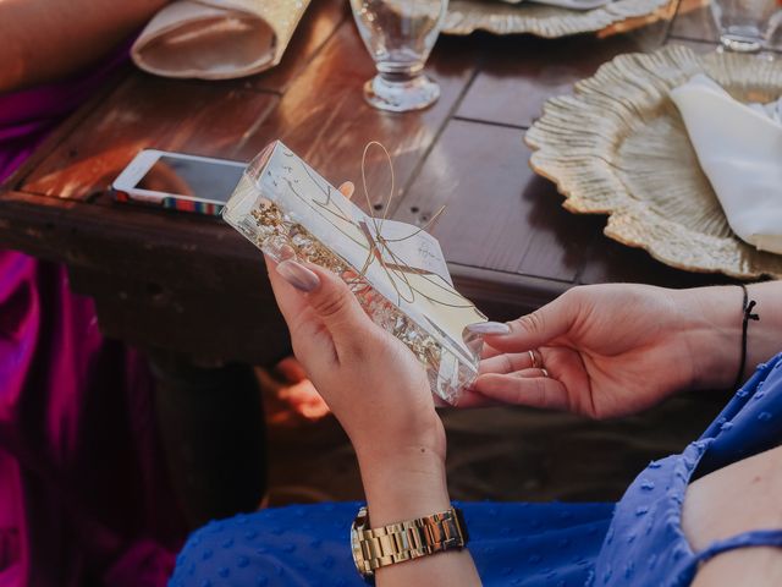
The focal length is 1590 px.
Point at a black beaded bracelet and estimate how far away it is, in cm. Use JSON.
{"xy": [744, 328], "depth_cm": 100.2}
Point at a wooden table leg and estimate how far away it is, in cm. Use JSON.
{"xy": [211, 435], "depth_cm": 132.7}
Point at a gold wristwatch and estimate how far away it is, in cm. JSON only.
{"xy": [405, 539], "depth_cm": 89.1}
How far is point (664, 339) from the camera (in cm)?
100.9
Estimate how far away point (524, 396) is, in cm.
102.3
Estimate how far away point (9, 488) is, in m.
1.290
